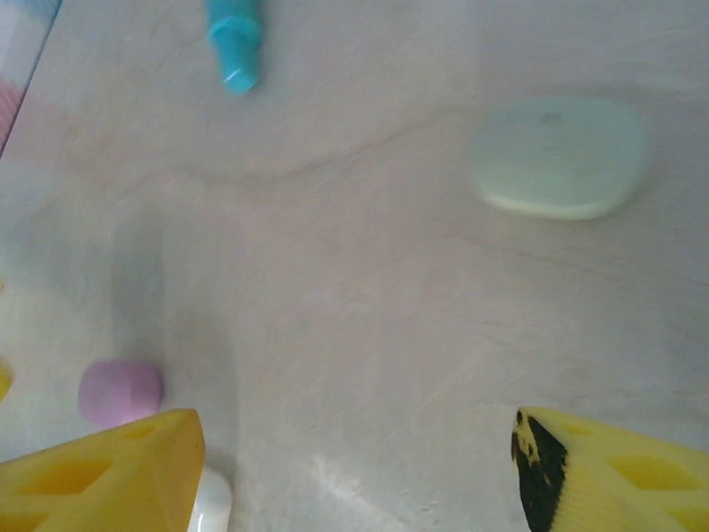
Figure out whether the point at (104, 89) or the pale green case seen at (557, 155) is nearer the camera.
Closer: the pale green case seen at (557, 155)
